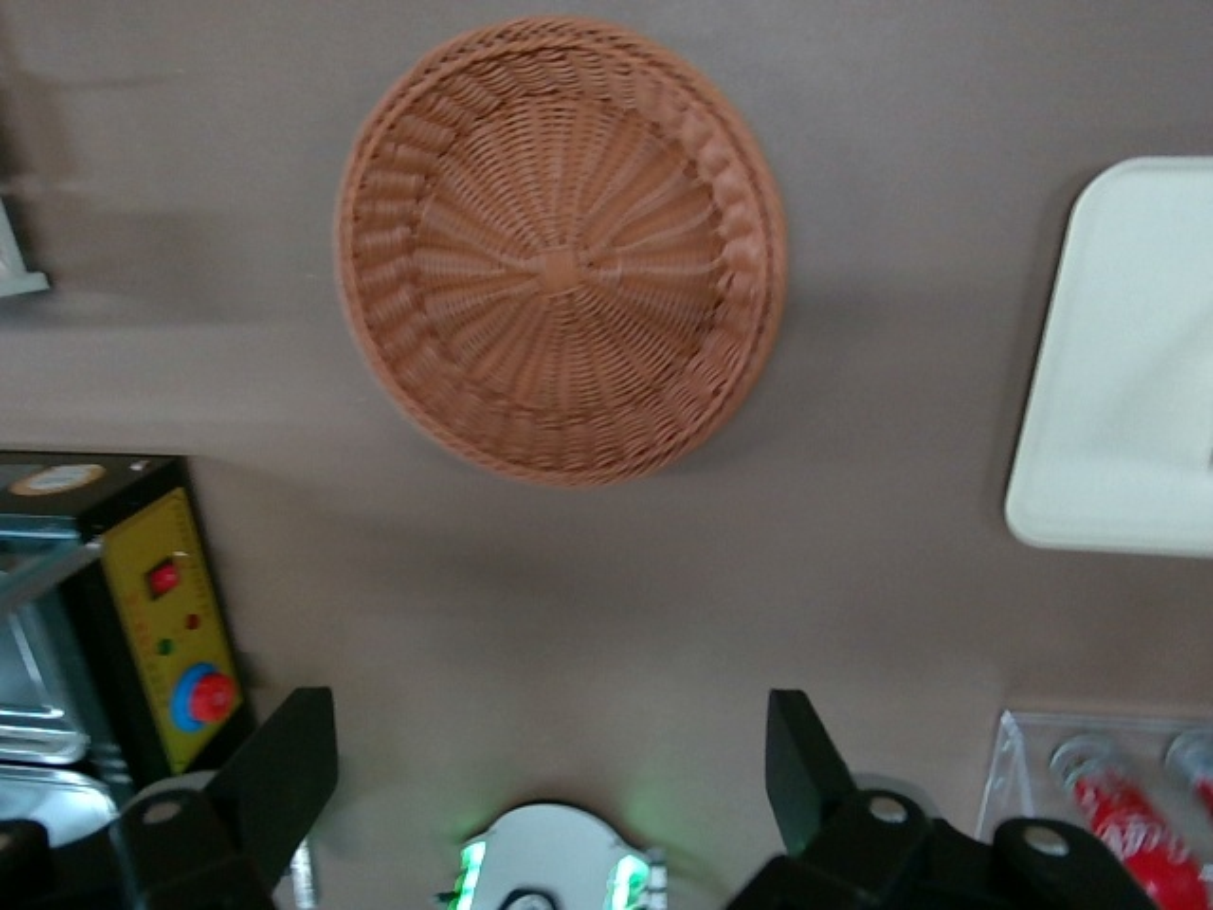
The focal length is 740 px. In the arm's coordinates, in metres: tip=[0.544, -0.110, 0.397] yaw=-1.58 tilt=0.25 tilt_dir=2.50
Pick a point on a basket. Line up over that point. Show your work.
Basket: at (561, 256)
Where the gripper would land: (672, 343)
Gap right in the picture ≈ -0.078 m
Gap up in the picture ≈ 0.060 m
Picture right, in the arm's axes = (cos(yaw), sin(yaw)) = (cos(-1.58), sin(-1.58)) = (-0.009, -1.000)
Picture up, in the arm's axes = (-sin(yaw), cos(yaw)) = (1.000, -0.009)
Move = gap right × picture right + gap up × picture up = -0.078 × (-0.009, -1.000) + 0.060 × (1.000, -0.009) = (0.061, 0.077) m
Goal = tip + move = (0.544, -0.110) + (0.061, 0.077) = (0.605, -0.033) m
Distance to move = √(0.061² + 0.077²) = 0.098 m
Lined up already (within 0.02 m)? 0.098 ≥ 0.02, so no
